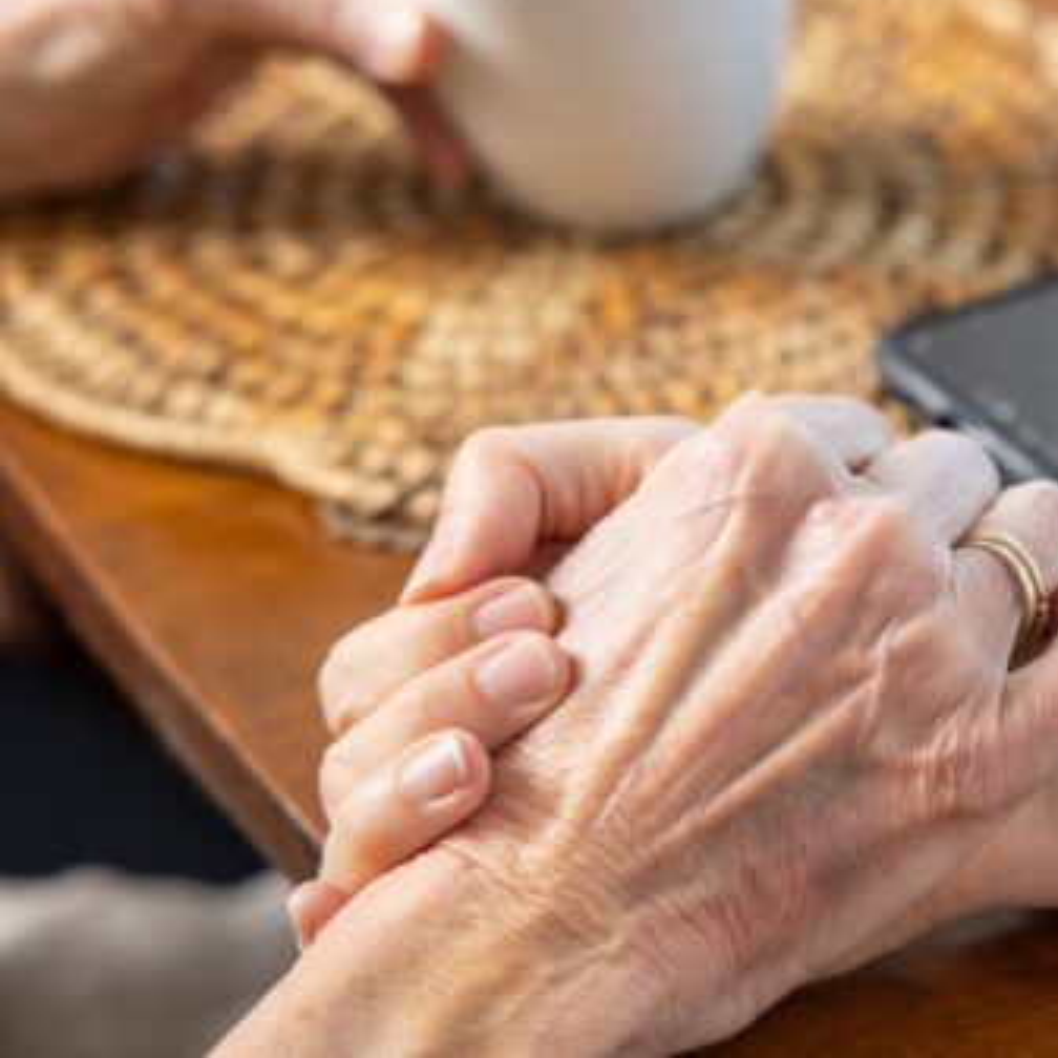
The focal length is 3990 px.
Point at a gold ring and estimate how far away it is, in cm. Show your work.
Position in the image: (1024, 580)
Edges: (990, 530), (1043, 643)
Size in pixels = √((1043 − 990)² + (643 − 530)²) = 125 px
Actual size ≈ 2.0 cm
Distance from the camera = focal length × actual size ÷ size in pixels = 3990 × 2.0 ÷ 125 = 63.8 cm
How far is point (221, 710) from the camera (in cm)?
69.0
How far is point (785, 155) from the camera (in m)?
0.833
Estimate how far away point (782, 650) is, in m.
0.625
